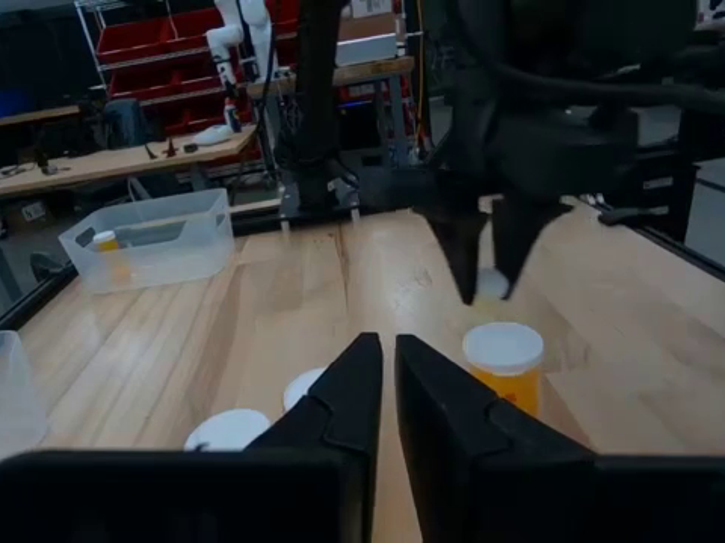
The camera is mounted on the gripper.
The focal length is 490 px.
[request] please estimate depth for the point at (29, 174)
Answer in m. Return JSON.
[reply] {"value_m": 2.245}
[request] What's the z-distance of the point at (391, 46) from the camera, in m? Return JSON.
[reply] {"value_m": 2.362}
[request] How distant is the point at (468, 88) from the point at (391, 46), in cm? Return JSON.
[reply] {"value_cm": 228.3}
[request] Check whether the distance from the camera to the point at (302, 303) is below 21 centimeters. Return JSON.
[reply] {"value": false}
